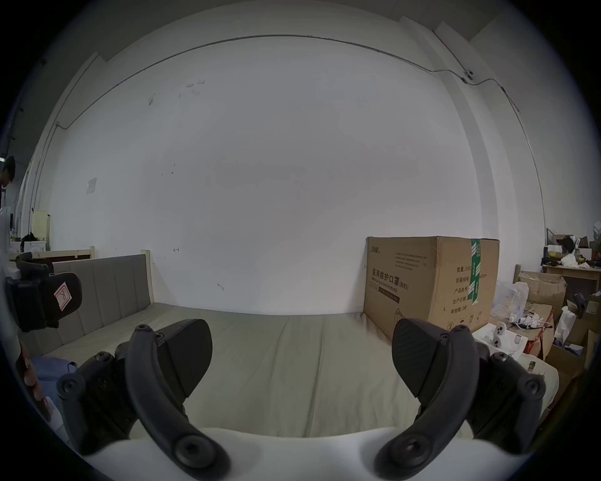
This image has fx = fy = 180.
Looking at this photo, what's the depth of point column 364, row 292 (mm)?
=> Point column 364, row 292 sits about 1087 millimetres away.
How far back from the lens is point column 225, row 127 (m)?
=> I'd say 1.025 metres.
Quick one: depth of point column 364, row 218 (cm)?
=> 108.1 centimetres from the camera.
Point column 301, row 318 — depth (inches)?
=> Around 39.4 inches.
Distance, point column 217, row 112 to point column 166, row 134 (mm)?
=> They're about 467 millimetres apart.
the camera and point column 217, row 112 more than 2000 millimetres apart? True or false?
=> false
